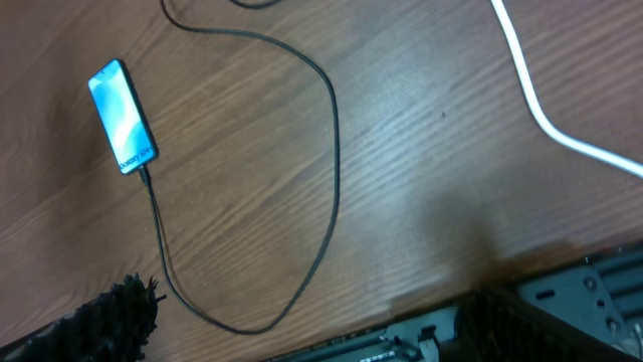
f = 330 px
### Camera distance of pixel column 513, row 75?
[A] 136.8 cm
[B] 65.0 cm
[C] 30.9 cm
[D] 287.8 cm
[C]

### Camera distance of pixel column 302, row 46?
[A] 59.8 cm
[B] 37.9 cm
[B]

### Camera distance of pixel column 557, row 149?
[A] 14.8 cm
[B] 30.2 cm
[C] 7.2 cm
[B]

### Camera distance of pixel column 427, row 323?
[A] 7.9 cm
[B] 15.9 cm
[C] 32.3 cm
[C]

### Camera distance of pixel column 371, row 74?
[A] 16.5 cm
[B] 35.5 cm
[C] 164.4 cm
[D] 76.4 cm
[B]

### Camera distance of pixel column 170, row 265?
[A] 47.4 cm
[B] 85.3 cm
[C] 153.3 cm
[A]

